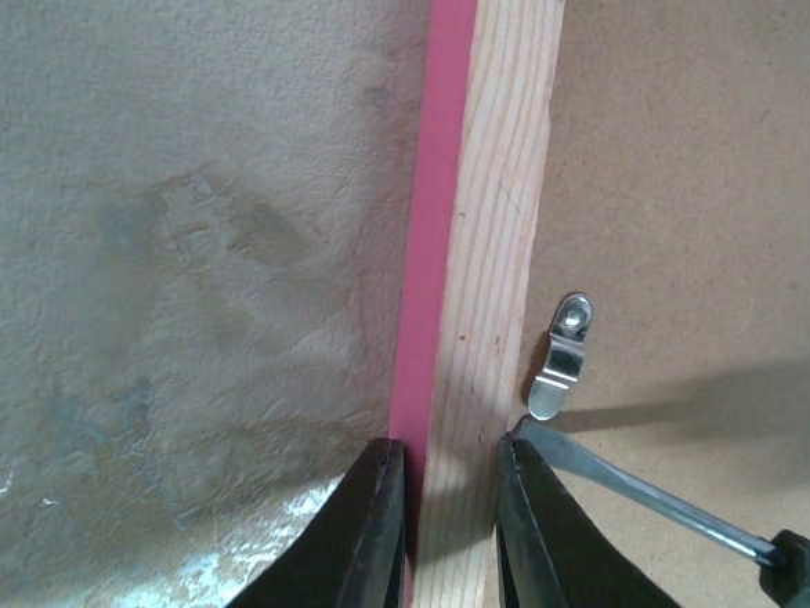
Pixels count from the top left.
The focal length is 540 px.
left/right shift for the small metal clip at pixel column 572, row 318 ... Right: 0.02 meters.
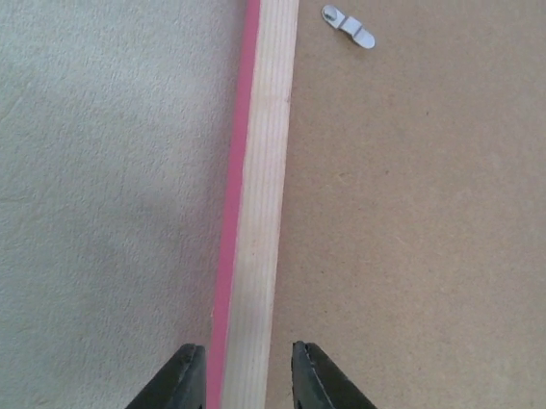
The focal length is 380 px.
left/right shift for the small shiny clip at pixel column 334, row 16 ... Right: 0.04 meters.
